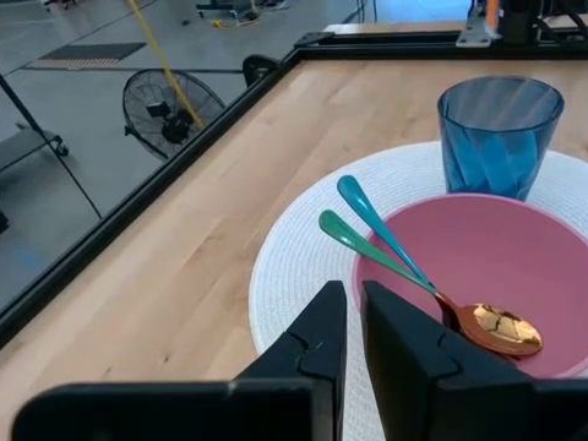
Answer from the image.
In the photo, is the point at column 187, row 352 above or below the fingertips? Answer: The point at column 187, row 352 appears below the fingertips in the photo.
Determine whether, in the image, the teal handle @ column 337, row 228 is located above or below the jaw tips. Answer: The teal handle @ column 337, row 228 appears above the jaw tips in the image.
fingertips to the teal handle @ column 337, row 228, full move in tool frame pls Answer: Move the gripper 0.6 cm to the right, 3.8 cm down and 15.4 cm forward.
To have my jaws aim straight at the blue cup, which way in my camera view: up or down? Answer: The answer is up.
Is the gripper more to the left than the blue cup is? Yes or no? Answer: Yes.
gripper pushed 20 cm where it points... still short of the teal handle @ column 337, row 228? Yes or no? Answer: No.
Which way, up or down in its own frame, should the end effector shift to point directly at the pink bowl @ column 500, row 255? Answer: To aim directly at the pink bowl @ column 500, row 255, the end effector must shift, in its own frame, down.
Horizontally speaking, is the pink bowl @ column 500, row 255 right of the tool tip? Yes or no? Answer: Yes.
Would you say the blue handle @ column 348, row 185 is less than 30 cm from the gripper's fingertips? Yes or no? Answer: Yes.
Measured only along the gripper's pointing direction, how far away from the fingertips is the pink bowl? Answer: Something like 16.8 cm.
